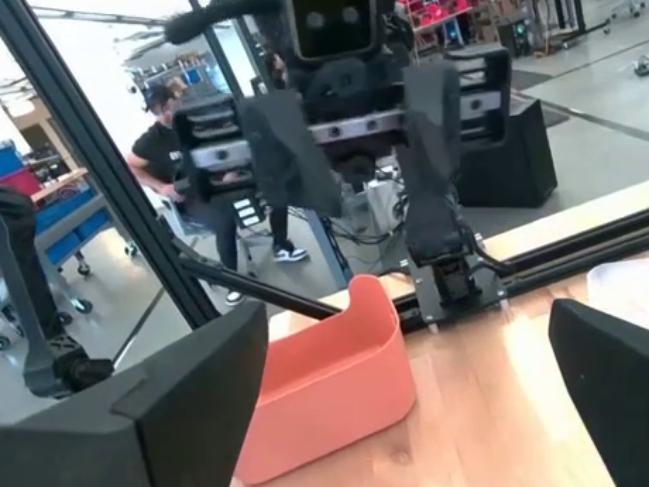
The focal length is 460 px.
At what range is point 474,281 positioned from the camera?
64.2cm

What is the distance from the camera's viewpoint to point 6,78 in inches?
167.66

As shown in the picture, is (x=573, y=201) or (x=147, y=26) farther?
(x=147, y=26)

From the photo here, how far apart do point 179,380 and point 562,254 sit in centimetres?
69.6

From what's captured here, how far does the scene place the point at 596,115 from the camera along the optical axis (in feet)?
10.947

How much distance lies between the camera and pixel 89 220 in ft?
14.284

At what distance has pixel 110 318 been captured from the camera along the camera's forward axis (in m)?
3.612

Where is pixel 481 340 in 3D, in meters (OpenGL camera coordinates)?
(0.207, -0.128, -0.581)

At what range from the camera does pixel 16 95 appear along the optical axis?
425.6 cm

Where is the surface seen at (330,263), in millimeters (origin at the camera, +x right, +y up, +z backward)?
(35, -90, -2104)

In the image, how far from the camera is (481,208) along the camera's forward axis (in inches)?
106.21

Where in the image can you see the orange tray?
[349, 364]

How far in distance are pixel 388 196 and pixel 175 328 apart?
5.236 ft

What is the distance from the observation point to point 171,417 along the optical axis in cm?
6.7

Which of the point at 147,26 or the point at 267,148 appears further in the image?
the point at 147,26

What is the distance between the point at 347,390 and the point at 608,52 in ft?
18.421

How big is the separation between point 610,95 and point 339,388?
414.1 cm

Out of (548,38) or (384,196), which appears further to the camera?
(548,38)
